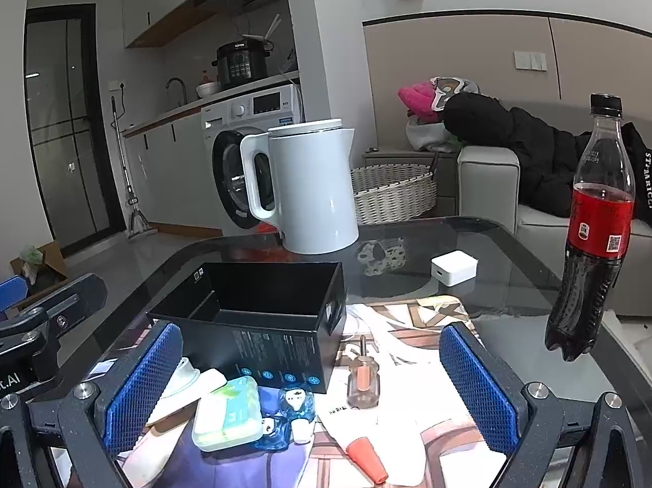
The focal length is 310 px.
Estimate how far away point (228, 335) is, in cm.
24.9
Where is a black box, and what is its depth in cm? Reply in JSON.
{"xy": [289, 335], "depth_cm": 23.1}
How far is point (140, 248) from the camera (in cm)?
207.4
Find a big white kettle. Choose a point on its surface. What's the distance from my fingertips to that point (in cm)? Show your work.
Where the fingertips would meet: at (313, 323), depth ≈ 12.9 cm
Big white kettle: at (309, 156), depth ≈ 48.9 cm
Ahead = object depth - fingertip depth = 48.9 - 12.9 = 36.0 cm
Right of the fingertips ≈ -0.4 cm
Down from the fingertips ≈ -16.5 cm
Total distance = √(ahead² + right² + down²) = √(36.0² + (-0.4)² + (-16.5)²) = 39.6 cm
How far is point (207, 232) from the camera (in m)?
2.021
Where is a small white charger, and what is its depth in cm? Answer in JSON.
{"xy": [455, 267], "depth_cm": 38.4}
